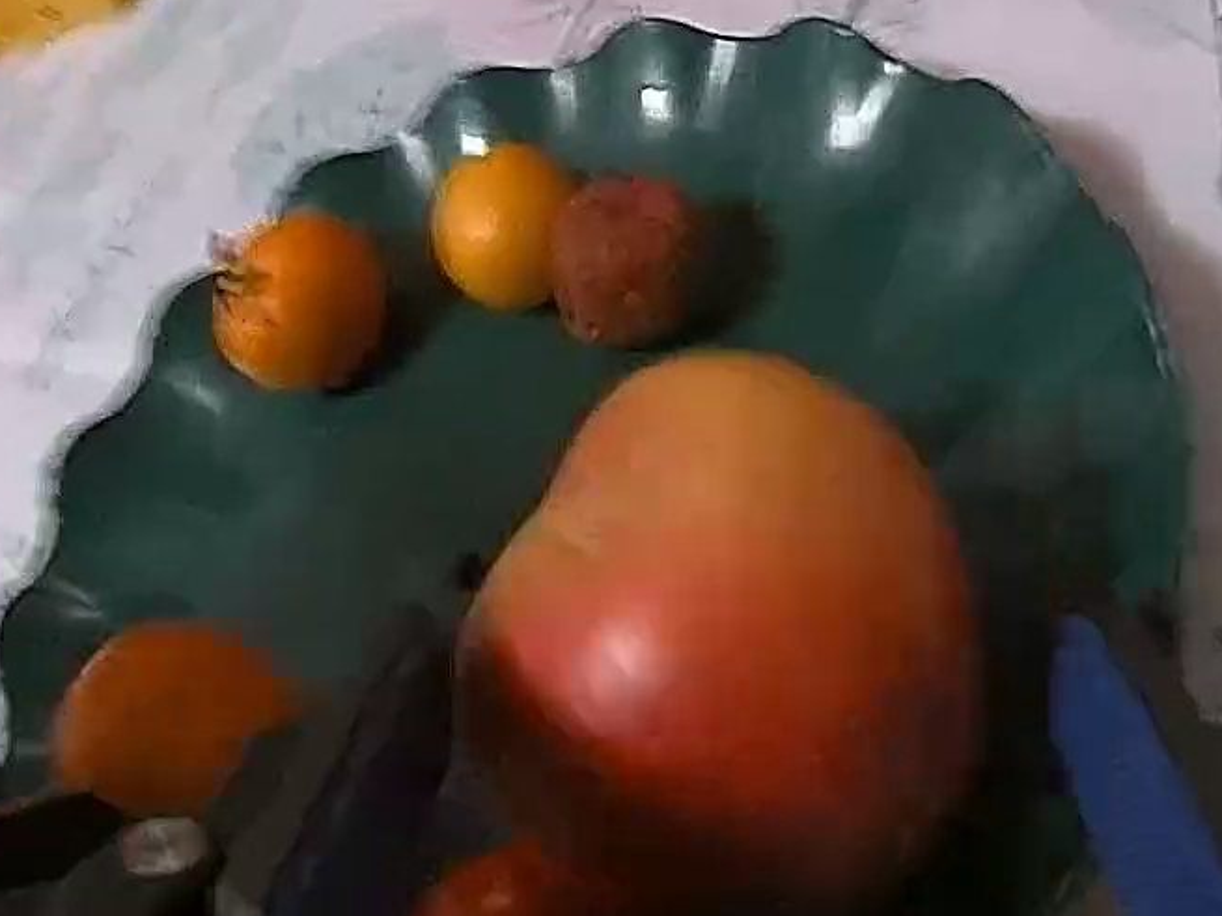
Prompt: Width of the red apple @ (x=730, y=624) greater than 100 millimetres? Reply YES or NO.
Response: NO

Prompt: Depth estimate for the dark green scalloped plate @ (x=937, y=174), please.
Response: ~19.9 centimetres

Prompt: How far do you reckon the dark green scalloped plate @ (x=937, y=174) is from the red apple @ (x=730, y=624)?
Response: ~11.3 centimetres

